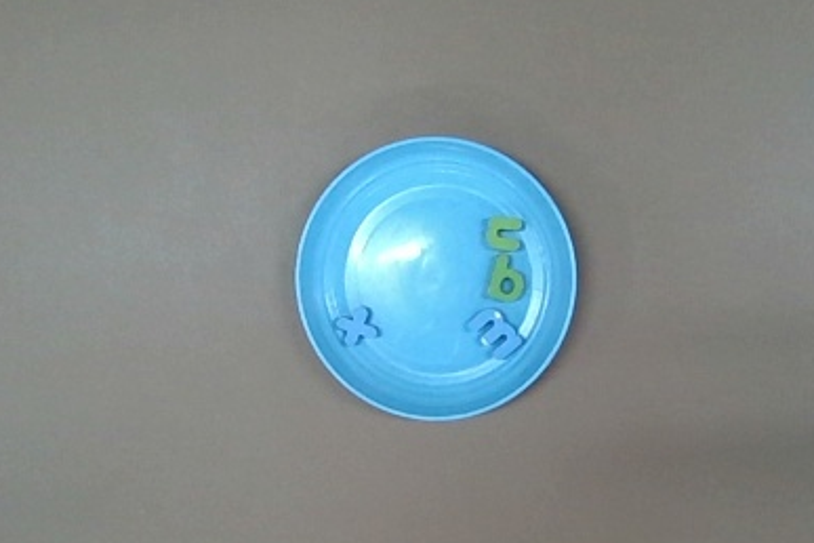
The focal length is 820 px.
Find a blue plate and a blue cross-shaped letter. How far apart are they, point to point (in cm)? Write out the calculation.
Blue plate: at (438, 255), depth ≈ 59.3 cm
Blue cross-shaped letter: at (354, 327), depth ≈ 59.9 cm
Difference across the image ≈ 8.0 cm
Depth difference = 59.9 - 59.3 = 0.6 cm
Distance = √(difference across the image² + depth difference²) = √(8.0² + 0.6²) = 8.0 cm
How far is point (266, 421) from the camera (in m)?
0.623
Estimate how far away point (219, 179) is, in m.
0.596
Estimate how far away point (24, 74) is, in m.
0.592
